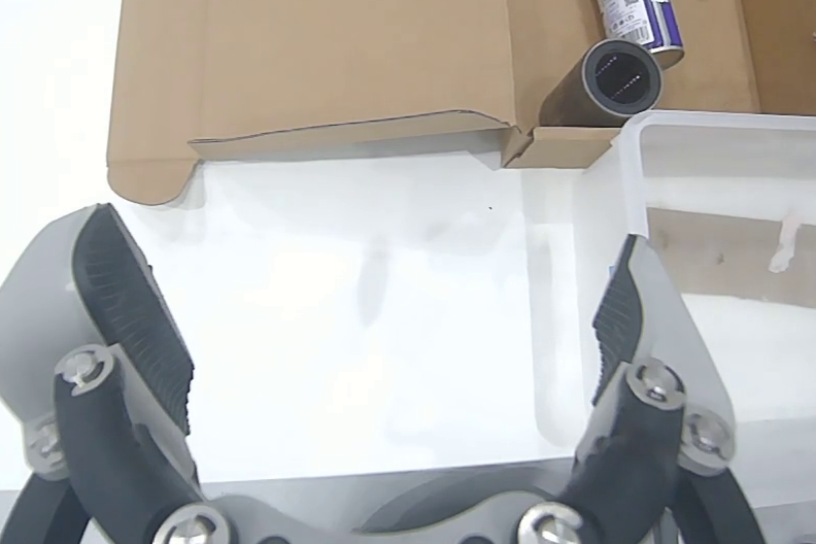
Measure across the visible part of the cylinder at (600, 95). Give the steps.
Physical span ≈ 5.1 cm
Edge pixels: (600, 42), (600, 128)
Span in pixels = 128 - 42 = 86 px
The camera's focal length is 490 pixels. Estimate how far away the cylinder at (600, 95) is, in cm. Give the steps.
Distance from the camera = focal length · physical span / span in pixels = 490 · 5.1 / 86 = 29.1 cm
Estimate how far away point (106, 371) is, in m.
0.083
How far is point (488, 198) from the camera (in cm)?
34.4
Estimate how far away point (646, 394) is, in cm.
8.2
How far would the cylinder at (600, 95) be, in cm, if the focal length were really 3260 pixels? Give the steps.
Distance from the camera = focal length · physical span / span in pixels = 3260 · 5.1 / 86 = 193.3 cm
